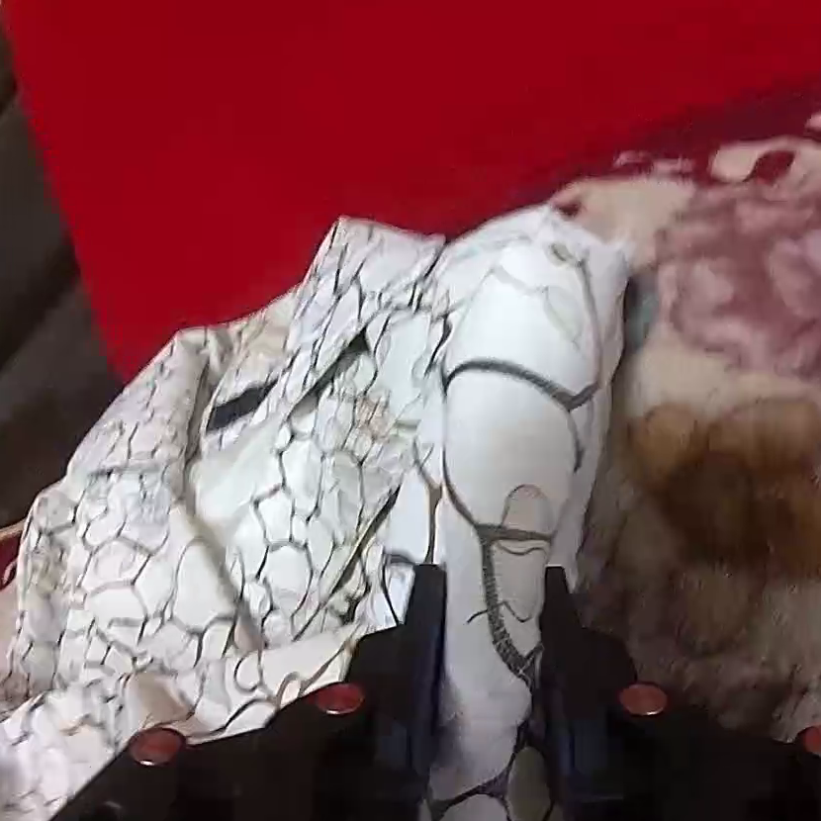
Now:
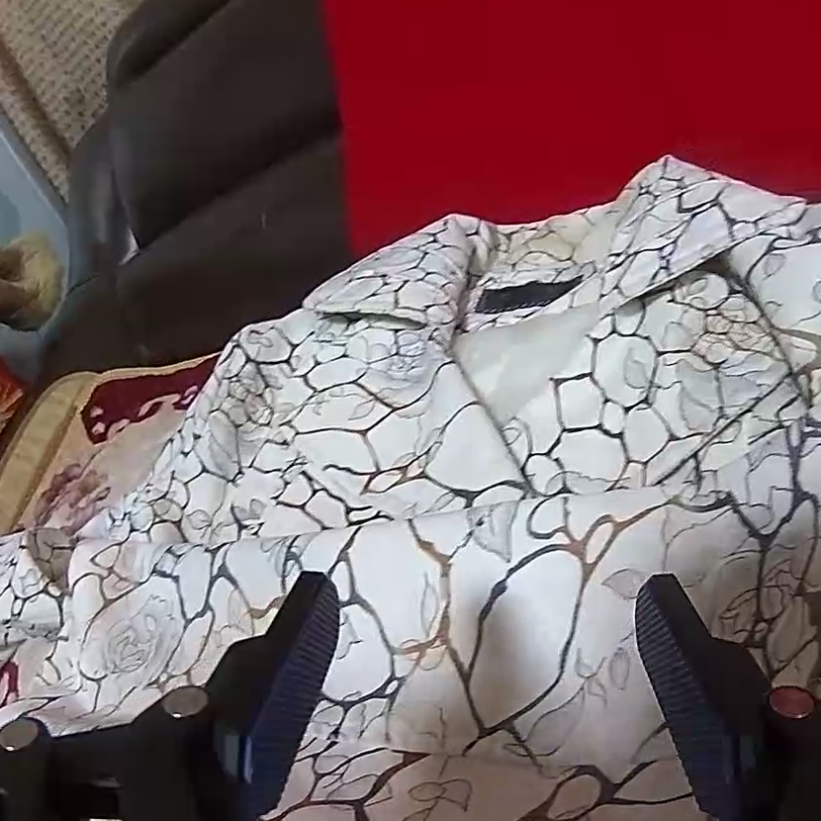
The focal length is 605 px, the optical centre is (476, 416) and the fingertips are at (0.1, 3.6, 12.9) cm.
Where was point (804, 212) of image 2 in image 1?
[434, 262]
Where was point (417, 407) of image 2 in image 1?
[164, 549]
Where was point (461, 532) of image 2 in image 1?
[196, 687]
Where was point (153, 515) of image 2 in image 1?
[7, 692]
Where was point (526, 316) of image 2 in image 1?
[241, 429]
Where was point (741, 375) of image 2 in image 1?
[377, 469]
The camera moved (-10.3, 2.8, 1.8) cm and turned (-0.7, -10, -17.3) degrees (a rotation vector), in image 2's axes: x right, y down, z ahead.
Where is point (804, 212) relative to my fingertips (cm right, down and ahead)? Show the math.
Same point in image 1: (434, 262)
Lens distortion: too large to triangulate
Depth: about 22.9 cm
Right of the camera: about 14.6 cm
Down from the camera: about -9.0 cm
From the fingertips = (right, down, depth) - fingertips = (14.6, -9.0, 22.9) - (0.1, 3.6, 12.9) = (14.5, -12.6, 10.0) cm
Between the fingers? no
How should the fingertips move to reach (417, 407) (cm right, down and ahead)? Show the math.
Same point in image 1: (164, 549)
Lens distortion: too large to triangulate
Depth: about 30.7 cm
Right of the camera = (x - centre x) * depth / focal length = (417 - 476) * 30.7 / 605 = -3.0 cm
Down from the camera = (y - centre y) * depth / focal length = (407 - 416) * 30.7 / 605 = -0.5 cm
From the fingertips = (right, down, depth) - fingertips = (-3.0, -0.5, 30.7) - (0.1, 3.6, 12.9) = (-3.1, -4.1, 17.8) cm
Between the fingers? no
